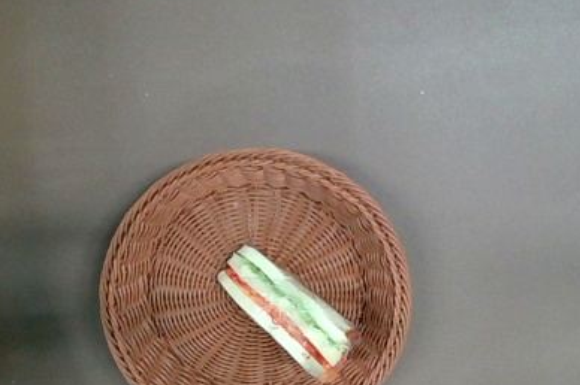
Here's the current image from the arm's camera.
The estimated depth of the sandwich at pixel (287, 312) from the camera is 51 centimeters.
A grasp on the sandwich at pixel (287, 312) requires a jaw opening of about 5 centimeters.
